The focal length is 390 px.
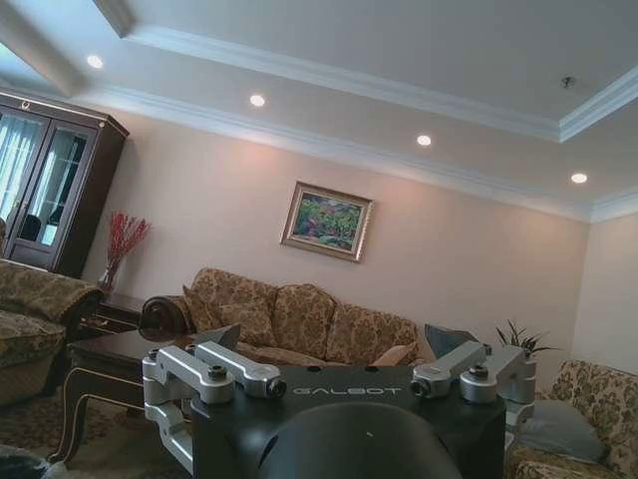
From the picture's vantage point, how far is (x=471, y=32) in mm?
2248

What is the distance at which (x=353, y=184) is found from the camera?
3.89 m

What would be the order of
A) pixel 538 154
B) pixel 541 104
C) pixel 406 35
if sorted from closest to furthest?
pixel 406 35 → pixel 541 104 → pixel 538 154

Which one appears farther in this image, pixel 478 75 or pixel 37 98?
pixel 37 98

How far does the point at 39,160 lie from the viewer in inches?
135.37

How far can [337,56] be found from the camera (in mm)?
2780

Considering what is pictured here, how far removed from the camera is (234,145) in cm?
393.0

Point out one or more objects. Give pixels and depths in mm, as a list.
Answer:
- table [101, 360]: 1618 mm

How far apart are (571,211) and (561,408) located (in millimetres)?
2480

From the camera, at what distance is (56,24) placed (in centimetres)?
307.2

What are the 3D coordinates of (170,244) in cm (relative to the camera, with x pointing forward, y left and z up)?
(377.8, 138.7, -2.4)

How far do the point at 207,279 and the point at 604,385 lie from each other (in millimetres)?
2920

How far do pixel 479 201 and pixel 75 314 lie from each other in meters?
3.56

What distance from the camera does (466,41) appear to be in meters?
2.32

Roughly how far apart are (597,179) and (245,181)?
321.5 cm

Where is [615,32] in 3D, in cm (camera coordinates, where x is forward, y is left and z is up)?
(201.0, -156.6, 109.2)

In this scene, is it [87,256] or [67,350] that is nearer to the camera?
[67,350]

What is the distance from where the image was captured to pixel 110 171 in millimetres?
3775
